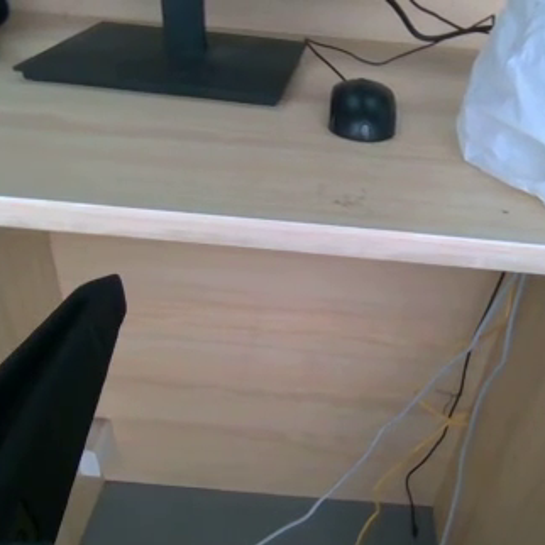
Query: When the mouse is dragged toward the photo's centre, which side of it trails, left or right?
Result: Right
Query: To centre the mouse, which direction would be counterproductive to pan, left or right?
Result: Left
